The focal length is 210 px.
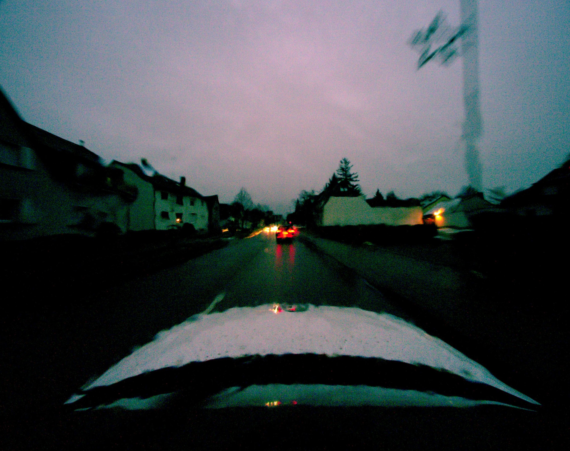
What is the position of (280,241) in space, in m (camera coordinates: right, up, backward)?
(-0.76, -1.57, -20.04)

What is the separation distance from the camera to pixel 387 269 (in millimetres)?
6763

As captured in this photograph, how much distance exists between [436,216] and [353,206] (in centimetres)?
1606

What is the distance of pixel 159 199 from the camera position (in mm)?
29564

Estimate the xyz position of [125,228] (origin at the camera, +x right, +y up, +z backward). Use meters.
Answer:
(-14.72, -0.36, -19.19)

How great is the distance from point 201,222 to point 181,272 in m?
36.1

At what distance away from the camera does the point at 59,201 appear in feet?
43.3

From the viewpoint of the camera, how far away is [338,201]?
42.2m

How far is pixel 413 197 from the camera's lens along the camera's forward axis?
42549 mm

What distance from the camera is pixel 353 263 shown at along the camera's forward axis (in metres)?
8.16

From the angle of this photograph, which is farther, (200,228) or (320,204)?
(320,204)

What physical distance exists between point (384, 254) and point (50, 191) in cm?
1891

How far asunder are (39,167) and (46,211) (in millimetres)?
2468

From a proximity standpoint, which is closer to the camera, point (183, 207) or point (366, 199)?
point (183, 207)

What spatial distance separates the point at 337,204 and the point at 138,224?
108 ft

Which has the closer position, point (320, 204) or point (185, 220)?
point (185, 220)

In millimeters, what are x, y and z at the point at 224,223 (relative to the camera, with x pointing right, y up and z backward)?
(-19134, 302, -63677)

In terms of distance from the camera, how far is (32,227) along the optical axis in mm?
11648

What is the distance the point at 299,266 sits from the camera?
8250mm

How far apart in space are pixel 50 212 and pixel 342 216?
38458 mm

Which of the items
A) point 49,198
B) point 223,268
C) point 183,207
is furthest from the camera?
point 183,207

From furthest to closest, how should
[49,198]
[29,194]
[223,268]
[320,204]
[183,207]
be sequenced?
1. [320,204]
2. [183,207]
3. [49,198]
4. [29,194]
5. [223,268]

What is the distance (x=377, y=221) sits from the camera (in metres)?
41.7
